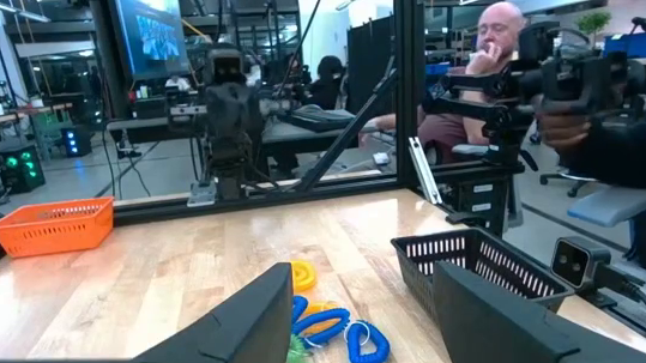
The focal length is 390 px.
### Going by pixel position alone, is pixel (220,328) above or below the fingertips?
below

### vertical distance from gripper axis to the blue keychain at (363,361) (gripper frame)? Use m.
0.18 m down

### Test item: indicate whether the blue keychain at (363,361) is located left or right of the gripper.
right

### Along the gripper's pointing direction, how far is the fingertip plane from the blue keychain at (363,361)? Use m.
0.17 m

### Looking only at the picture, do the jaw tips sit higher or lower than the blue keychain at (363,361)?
higher

